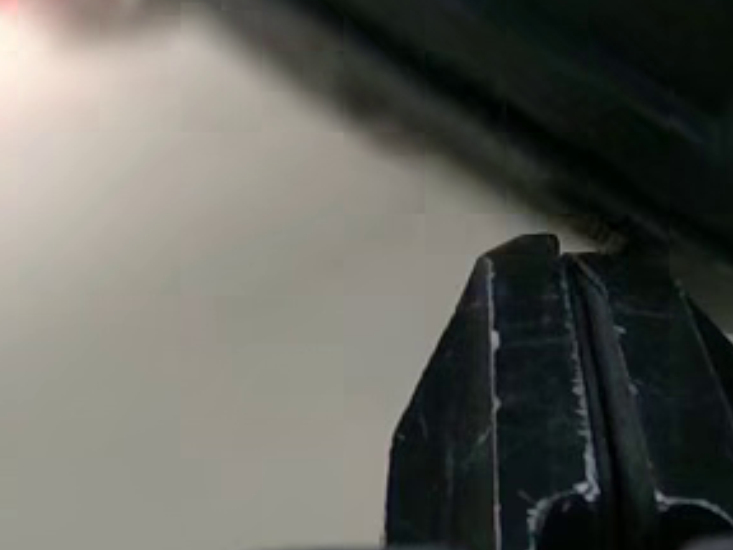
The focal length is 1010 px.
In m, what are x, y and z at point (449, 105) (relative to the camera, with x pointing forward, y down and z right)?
(0.100, -0.017, 0.008)

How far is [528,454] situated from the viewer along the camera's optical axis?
2.54 inches

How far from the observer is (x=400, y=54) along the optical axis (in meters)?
0.099

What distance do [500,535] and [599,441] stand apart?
0.011 metres

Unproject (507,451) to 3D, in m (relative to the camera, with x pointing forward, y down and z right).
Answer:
(0.065, 0.011, 0.009)

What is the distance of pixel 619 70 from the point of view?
8.0cm

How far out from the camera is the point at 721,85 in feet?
0.249

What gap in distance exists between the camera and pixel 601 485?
0.064 metres

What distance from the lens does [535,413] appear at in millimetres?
68

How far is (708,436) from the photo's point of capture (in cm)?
6.5

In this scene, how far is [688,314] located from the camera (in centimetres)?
7.9

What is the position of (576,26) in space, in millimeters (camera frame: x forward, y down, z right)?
(80, -20, 17)

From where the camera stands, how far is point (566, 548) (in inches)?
2.47
